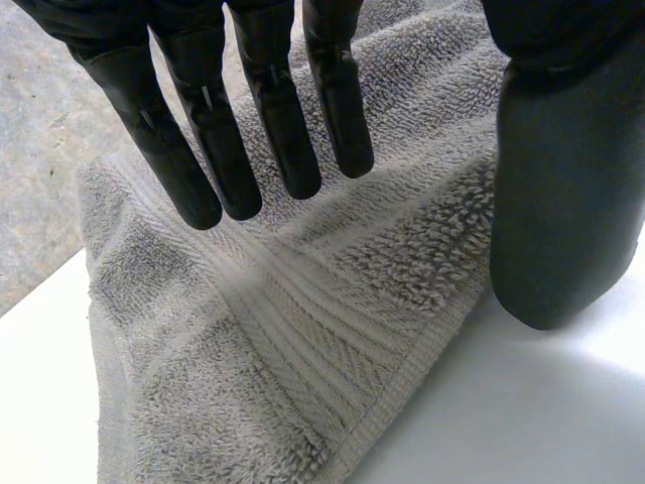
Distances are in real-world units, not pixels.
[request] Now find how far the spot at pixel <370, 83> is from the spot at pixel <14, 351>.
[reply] Close to 348 mm.
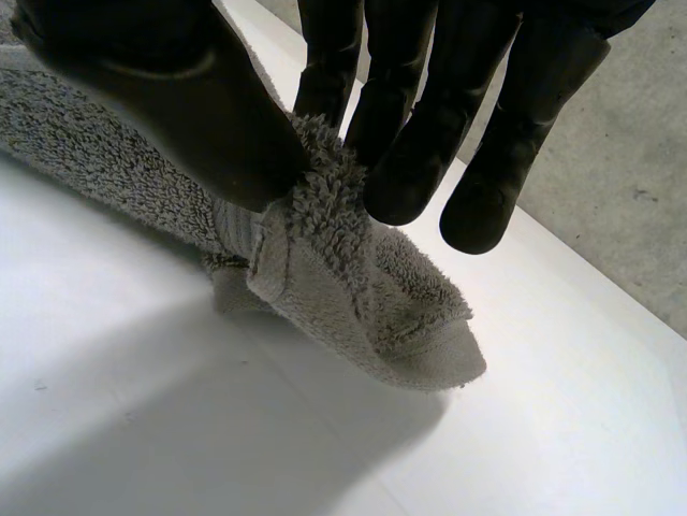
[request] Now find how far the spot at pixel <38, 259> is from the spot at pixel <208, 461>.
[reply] Close to 89 mm.
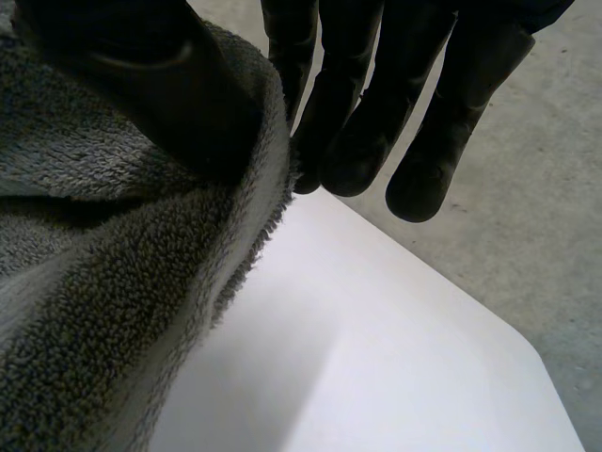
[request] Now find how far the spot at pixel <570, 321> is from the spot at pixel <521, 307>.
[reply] Close to 73 mm.
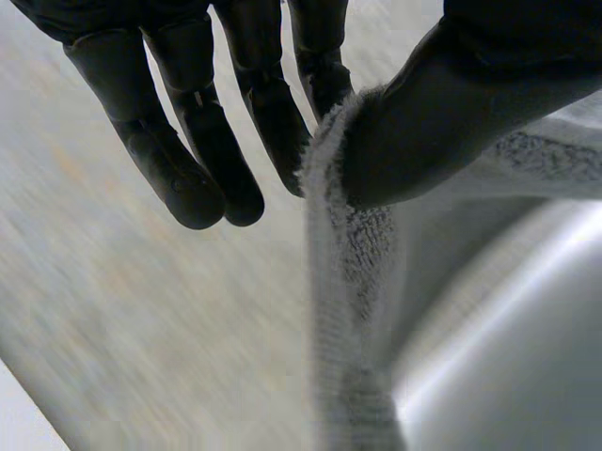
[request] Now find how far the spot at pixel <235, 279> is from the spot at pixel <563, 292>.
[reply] Close to 468 mm.
